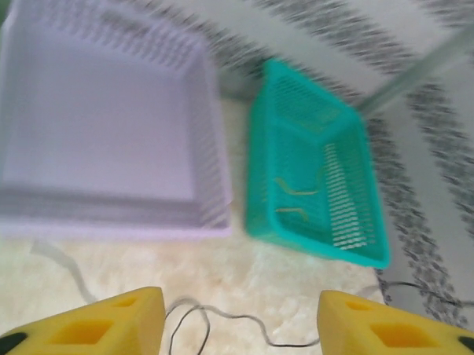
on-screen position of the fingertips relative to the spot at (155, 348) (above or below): Above.
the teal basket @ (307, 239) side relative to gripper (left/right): Right.
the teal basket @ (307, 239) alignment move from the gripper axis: 8.9 cm right and 16.9 cm down.
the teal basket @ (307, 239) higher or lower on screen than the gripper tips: Higher.
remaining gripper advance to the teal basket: 27.5 cm.
